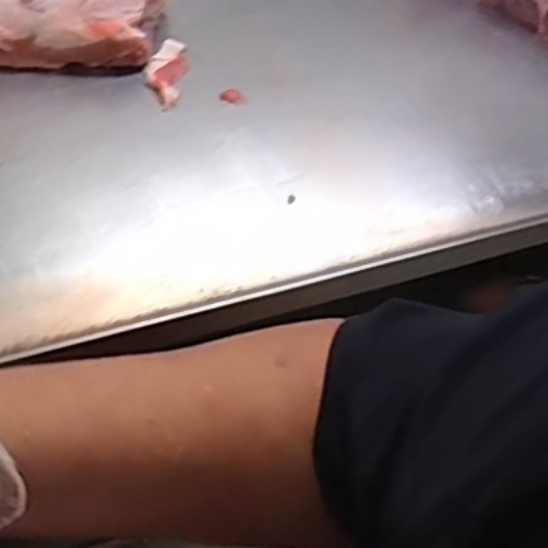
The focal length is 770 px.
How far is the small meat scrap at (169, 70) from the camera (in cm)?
91.2
